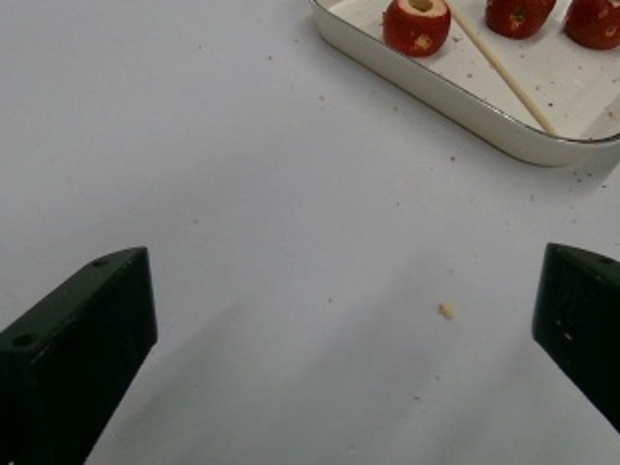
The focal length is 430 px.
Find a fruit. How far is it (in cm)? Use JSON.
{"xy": [415, 20], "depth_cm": 18.1}
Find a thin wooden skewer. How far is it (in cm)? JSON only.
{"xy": [467, 28], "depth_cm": 20.9}
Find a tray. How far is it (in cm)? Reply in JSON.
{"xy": [599, 92], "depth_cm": 18.9}
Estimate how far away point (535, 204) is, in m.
0.154
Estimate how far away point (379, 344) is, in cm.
12.2
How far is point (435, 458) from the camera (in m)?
0.106
